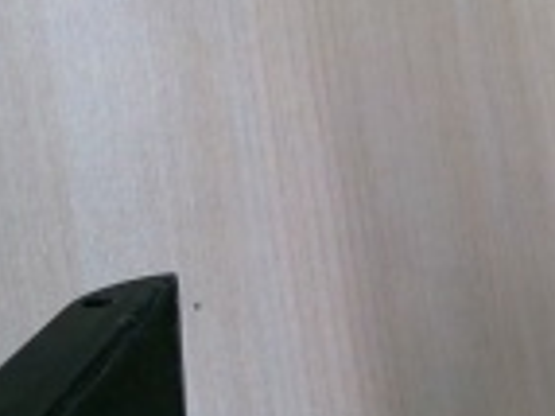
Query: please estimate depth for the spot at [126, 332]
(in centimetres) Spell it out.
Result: Nine centimetres.
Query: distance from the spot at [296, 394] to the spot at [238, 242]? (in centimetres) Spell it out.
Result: Three centimetres.
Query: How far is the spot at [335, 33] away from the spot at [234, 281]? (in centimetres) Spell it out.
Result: Five centimetres.
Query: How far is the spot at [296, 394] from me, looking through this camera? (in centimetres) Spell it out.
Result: Sixteen centimetres.
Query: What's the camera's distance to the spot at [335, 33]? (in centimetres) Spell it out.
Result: Sixteen centimetres.
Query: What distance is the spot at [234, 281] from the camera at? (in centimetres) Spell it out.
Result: Sixteen centimetres.
